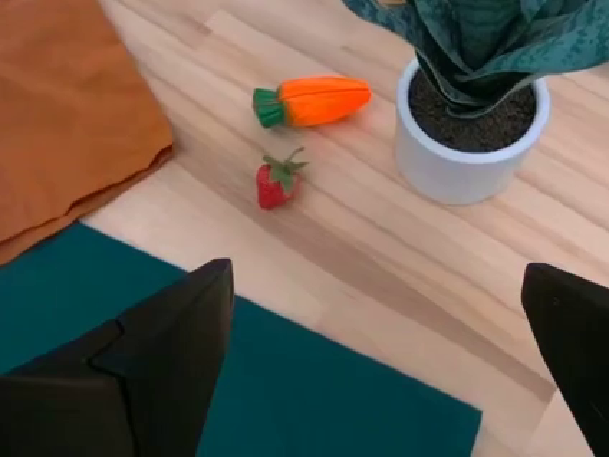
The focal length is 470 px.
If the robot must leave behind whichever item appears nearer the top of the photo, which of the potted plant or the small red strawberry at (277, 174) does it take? The small red strawberry
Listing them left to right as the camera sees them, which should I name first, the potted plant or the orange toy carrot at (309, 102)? The orange toy carrot
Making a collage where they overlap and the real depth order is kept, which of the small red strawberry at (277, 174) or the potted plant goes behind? The small red strawberry
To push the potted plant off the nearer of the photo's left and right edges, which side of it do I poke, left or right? Left
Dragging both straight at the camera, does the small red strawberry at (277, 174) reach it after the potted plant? Yes
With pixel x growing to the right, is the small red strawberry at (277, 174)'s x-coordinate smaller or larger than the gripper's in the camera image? Smaller
